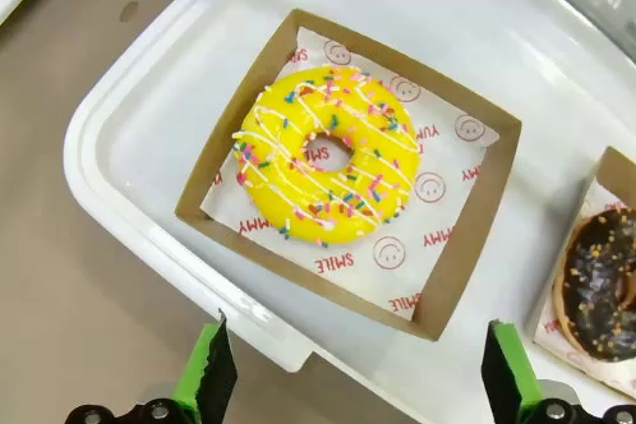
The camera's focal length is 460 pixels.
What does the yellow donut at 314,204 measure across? 8.7 centimetres
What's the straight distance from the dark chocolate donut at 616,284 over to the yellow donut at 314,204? 17.4 centimetres
